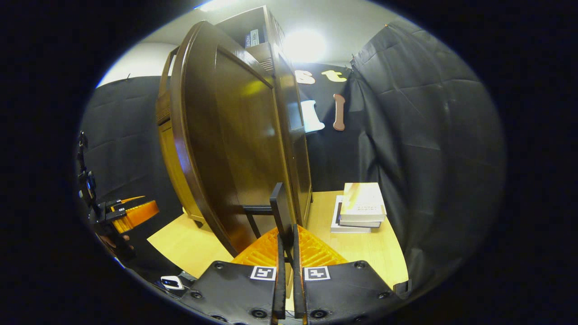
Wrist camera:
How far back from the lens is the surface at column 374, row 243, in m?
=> Somewhere near 0.374 meters.
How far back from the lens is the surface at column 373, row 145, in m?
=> Somewhere near 0.974 meters.
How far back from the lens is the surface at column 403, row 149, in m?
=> Somewhere near 0.667 meters.
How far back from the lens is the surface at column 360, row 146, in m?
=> Somewhere near 1.029 meters.
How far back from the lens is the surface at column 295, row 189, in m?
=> Somewhere near 0.364 meters.
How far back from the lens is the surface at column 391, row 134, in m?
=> Somewhere near 0.772 meters.
